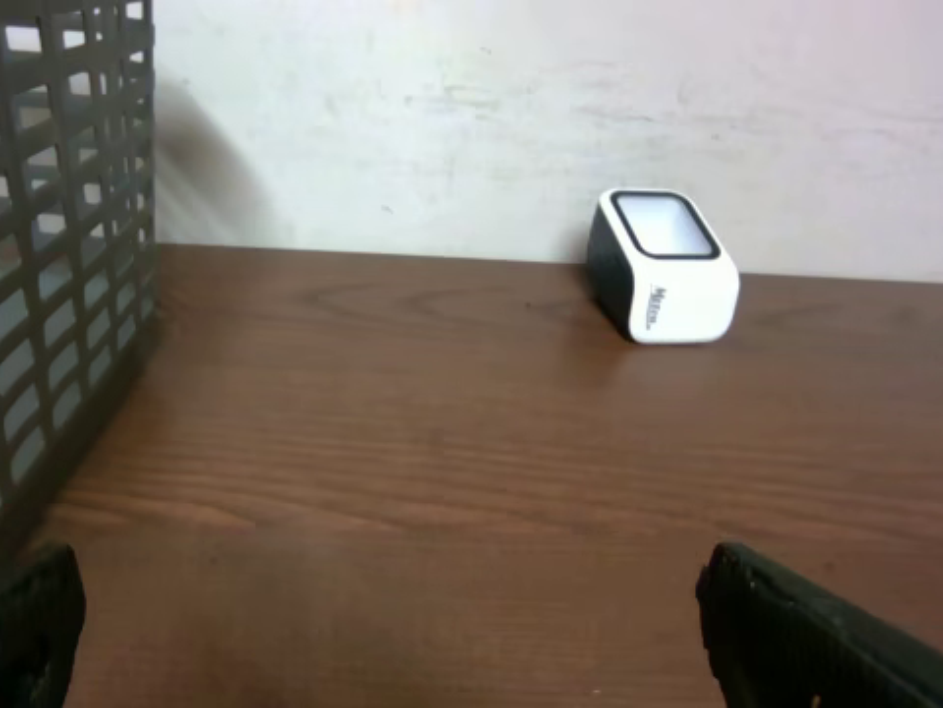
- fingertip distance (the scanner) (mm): 437
